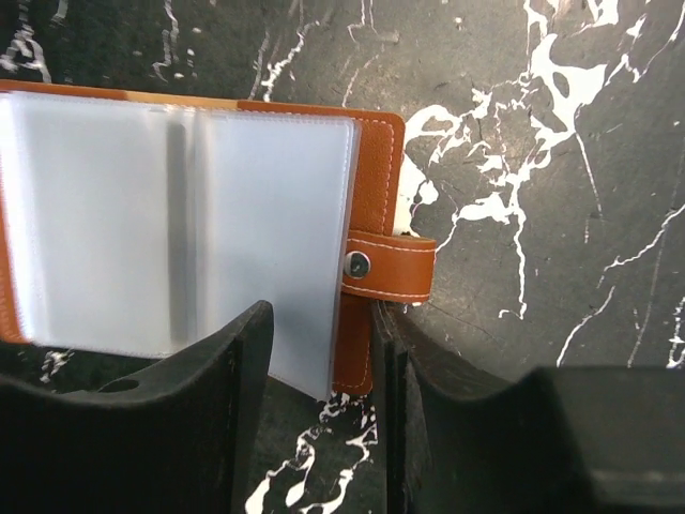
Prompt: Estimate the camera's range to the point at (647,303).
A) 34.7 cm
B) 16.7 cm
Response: B

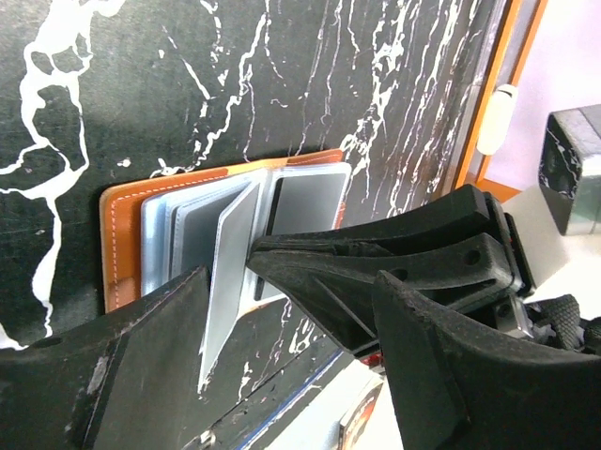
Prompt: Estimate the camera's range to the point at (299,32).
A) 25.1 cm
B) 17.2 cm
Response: B

